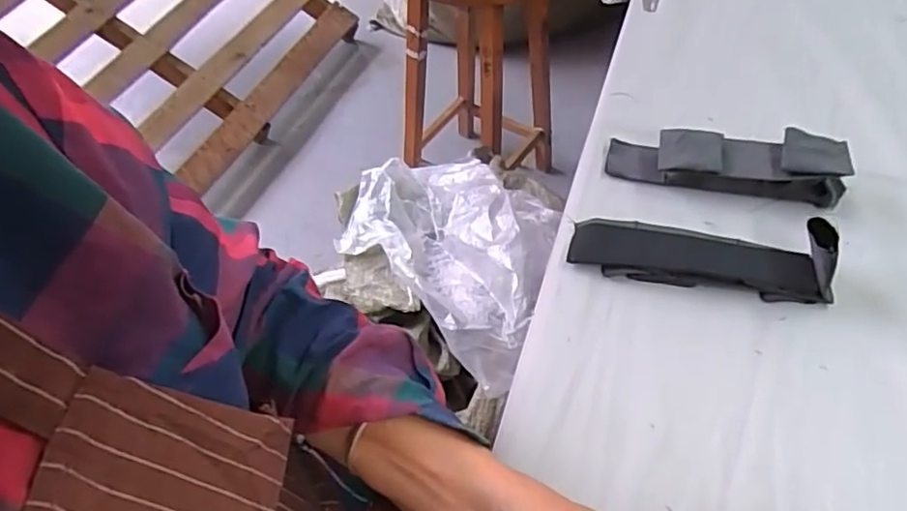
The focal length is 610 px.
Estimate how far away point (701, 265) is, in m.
0.442
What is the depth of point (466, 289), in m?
0.876
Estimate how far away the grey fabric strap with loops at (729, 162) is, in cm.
52.4
